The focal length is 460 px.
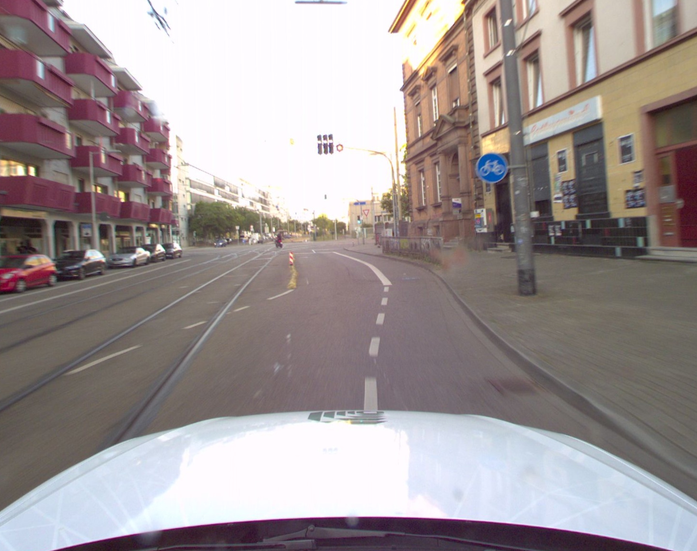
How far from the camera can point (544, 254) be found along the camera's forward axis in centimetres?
1631

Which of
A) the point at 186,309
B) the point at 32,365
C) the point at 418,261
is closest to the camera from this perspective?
the point at 32,365

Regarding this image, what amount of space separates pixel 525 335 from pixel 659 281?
4802 mm

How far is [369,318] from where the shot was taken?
8.56m

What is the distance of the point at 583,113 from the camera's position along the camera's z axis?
13538 mm

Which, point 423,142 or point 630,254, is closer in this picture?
point 630,254

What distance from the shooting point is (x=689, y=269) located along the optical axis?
10076 mm

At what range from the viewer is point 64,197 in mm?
23713

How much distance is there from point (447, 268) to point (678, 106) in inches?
318

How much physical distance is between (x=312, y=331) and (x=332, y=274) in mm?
10287

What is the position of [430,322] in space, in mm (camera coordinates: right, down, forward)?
(1382, 776, 8037)

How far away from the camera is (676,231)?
11.4 meters

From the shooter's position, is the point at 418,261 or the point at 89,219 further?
the point at 89,219

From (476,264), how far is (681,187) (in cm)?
648

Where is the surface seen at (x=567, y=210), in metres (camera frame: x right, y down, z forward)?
(7.08, -2.08, 15.04)

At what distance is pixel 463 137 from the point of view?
21.9 metres

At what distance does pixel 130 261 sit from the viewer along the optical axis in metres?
30.9

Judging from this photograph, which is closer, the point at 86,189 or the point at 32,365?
the point at 32,365

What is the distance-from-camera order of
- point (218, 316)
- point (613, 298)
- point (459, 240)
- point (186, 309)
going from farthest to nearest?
point (459, 240)
point (186, 309)
point (218, 316)
point (613, 298)

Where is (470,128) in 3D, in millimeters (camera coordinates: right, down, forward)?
(5623, -6678, 21003)

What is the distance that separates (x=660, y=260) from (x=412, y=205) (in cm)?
2132

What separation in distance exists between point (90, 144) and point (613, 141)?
31.1 m

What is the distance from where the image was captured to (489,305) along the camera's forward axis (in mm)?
8706
